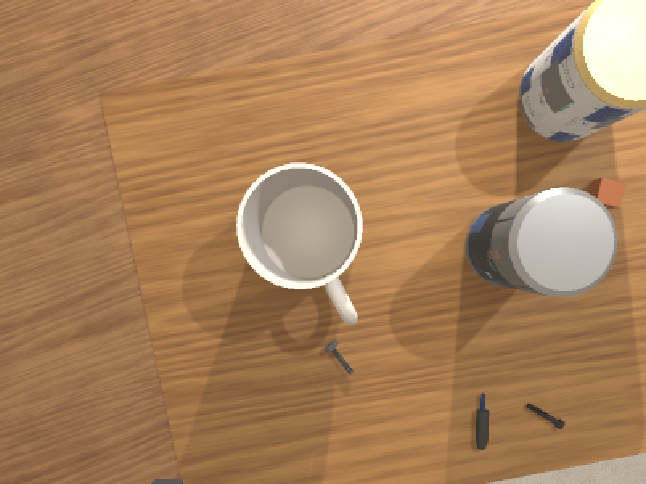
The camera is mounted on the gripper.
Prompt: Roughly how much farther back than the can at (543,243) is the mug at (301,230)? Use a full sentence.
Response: The mug at (301,230) is more remote from the camera than the can at (543,243) by 0.123 meters.

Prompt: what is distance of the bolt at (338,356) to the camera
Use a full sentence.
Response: The estimated depth of the bolt at (338,356) from the camera is 0.435 meters.

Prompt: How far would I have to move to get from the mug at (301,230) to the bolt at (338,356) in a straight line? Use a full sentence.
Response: Between the mug at (301,230) and the bolt at (338,356), the distance is 0.105 meters.

